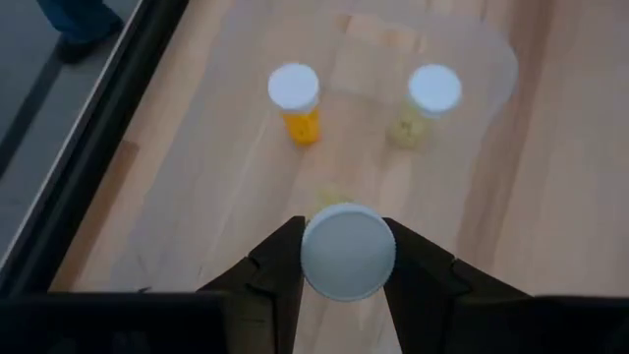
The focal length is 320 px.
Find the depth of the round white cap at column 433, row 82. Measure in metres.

0.173 m.

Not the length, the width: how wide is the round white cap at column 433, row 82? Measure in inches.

It measures about 1.0 in.

